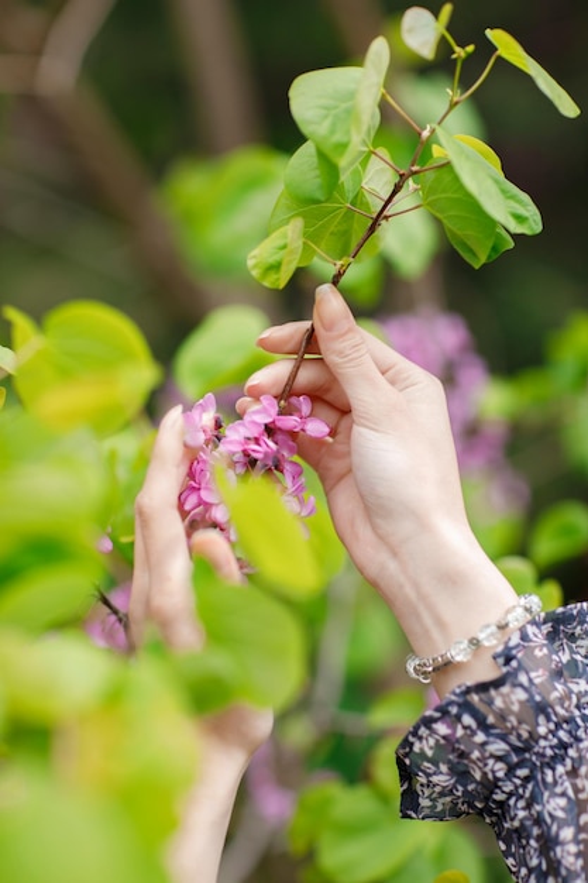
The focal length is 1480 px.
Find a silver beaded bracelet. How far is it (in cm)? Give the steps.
Pixel: (475, 642)
Edges: (411, 676), (540, 603)
Apparent span = √((540 - 411)² + (676 - 603)²) = 148 px
Actual span ≈ 6.4 cm
Distance from the camera = focal length × actual span / apparent span = 1480 × 6.4 / 148 = 64.0 cm
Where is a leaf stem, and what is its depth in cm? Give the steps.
Pixel: (354, 253)
Edges: (278, 408), (430, 126)
Apparent span = √((430 - 278)² + (408 - 126)²) = 320 px
Actual span ≈ 13.1 cm
Distance from the camera = focal length × actual span / apparent span = 1480 × 13.1 / 320 = 60.6 cm
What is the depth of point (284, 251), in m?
0.605
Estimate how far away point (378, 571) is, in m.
0.683
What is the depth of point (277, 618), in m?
0.463
